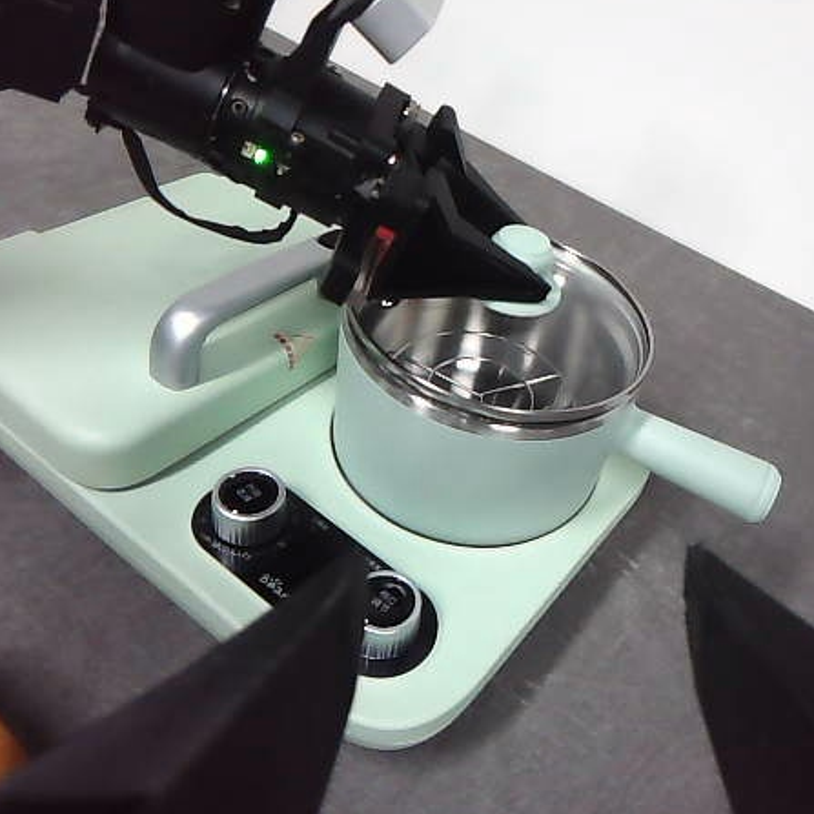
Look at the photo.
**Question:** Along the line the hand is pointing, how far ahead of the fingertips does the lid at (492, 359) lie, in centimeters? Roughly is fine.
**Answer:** 34 cm

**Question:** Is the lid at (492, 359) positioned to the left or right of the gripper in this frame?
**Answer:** Left

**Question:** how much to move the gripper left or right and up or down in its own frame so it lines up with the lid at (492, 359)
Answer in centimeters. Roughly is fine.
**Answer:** 2 cm to the left, then 9 cm down

